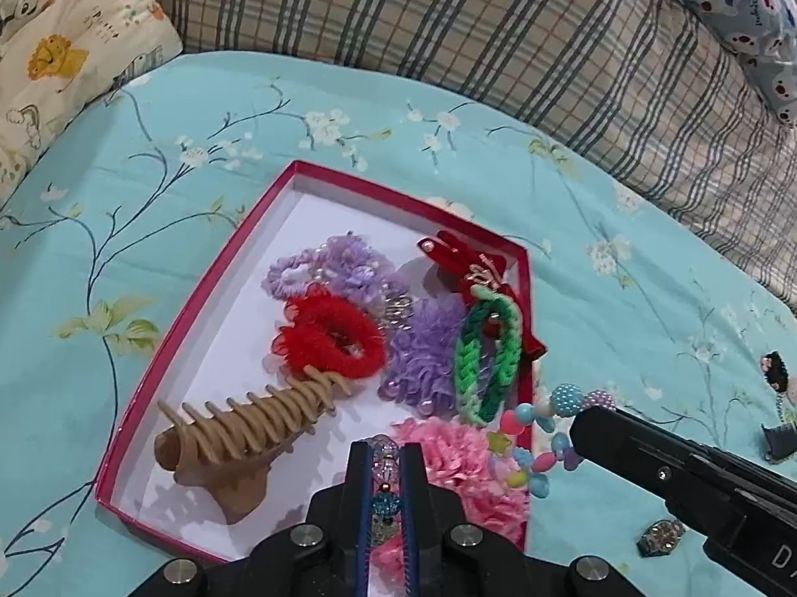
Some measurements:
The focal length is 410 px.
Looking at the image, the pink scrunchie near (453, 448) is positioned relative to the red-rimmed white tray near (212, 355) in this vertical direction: down.
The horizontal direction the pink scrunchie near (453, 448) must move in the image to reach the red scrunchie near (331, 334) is left.
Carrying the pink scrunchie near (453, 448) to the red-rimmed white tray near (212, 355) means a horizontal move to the left in the frame.
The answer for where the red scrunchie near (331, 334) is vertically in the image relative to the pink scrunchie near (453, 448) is up.
